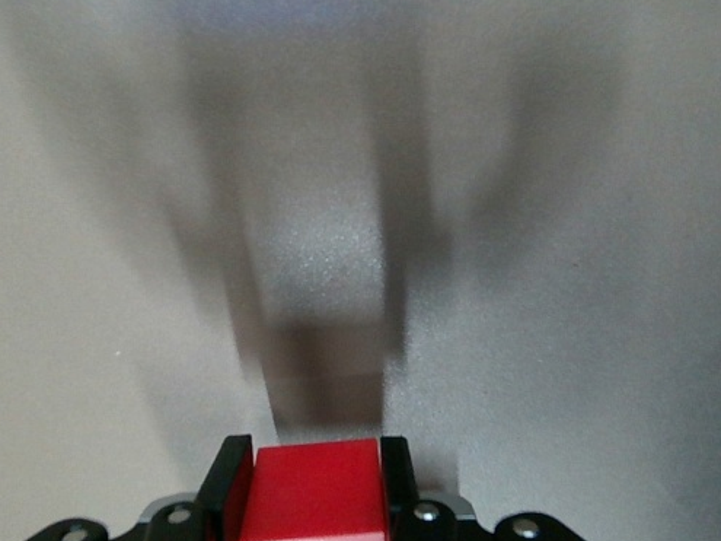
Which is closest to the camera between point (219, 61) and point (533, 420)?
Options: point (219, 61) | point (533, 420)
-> point (219, 61)
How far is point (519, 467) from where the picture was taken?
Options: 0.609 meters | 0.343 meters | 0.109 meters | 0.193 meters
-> 0.193 meters
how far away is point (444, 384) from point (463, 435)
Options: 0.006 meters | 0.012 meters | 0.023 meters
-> 0.023 meters
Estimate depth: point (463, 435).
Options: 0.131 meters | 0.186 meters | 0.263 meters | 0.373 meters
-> 0.186 meters
